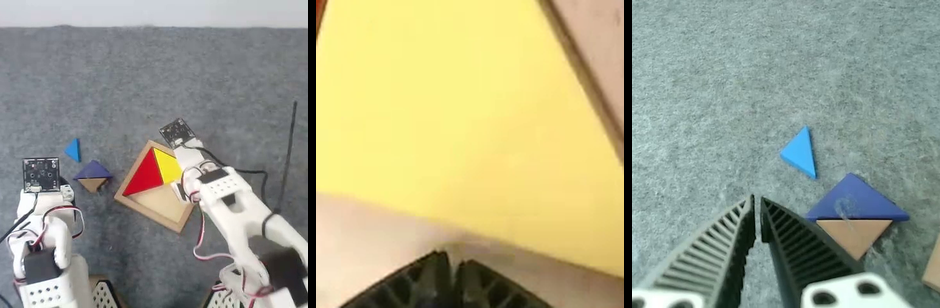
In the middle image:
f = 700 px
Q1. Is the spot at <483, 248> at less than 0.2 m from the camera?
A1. Yes.

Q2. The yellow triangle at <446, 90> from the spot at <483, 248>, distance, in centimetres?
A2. 2.9 cm.

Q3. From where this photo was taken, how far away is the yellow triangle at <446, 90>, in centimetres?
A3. 11.4 cm.

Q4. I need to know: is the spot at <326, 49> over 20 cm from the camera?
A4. No.

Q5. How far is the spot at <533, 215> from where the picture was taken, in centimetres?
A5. 11.6 cm.

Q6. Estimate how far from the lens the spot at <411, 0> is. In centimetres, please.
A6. 11.3 cm.

